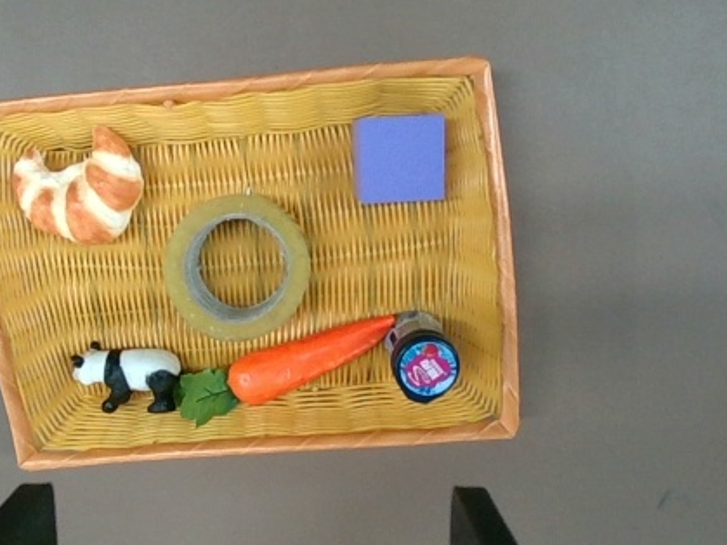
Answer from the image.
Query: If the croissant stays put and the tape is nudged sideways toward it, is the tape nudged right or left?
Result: Left.
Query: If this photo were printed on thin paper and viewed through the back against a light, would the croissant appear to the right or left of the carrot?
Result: Right.
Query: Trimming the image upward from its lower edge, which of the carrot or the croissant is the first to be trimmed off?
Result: The carrot.
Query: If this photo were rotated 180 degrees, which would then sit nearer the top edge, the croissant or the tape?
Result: The tape.
